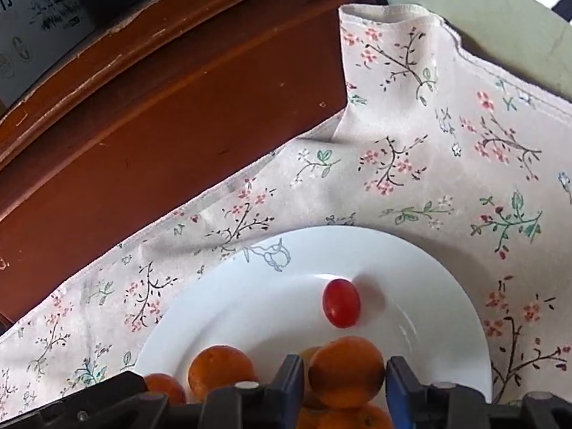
Width across the cherry tomato, please. Tell me briefly. -> Maybe 2.0 centimetres.
Can you tell me whether the cherry tomato or the orange is closer to the camera? Tell me briefly. -> It looks like the orange is nearer.
